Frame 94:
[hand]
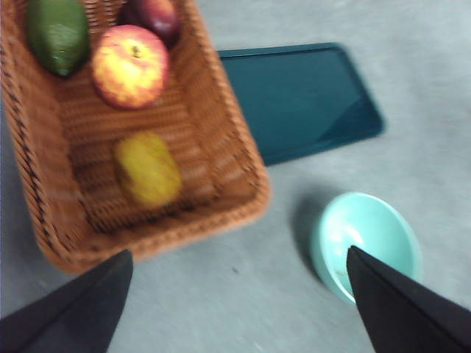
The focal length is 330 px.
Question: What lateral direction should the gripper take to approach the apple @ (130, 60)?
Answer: left

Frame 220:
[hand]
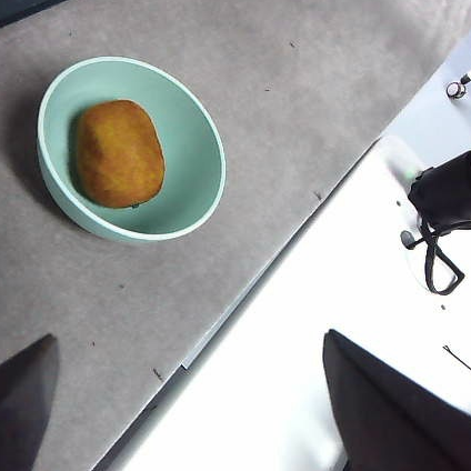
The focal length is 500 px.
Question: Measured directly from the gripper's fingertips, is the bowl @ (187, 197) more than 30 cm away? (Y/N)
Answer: N

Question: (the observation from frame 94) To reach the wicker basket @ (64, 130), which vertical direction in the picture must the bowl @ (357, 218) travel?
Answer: up

